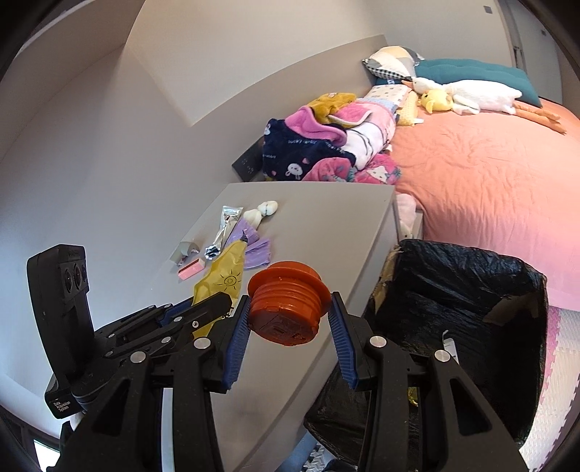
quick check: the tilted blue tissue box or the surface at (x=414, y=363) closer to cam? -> I'd need a view that shows the tilted blue tissue box, and this one doesn't.
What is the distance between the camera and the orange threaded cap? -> 9.5 cm
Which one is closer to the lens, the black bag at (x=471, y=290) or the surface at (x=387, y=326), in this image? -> The black bag at (x=471, y=290)
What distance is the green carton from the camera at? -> I don't see a green carton.
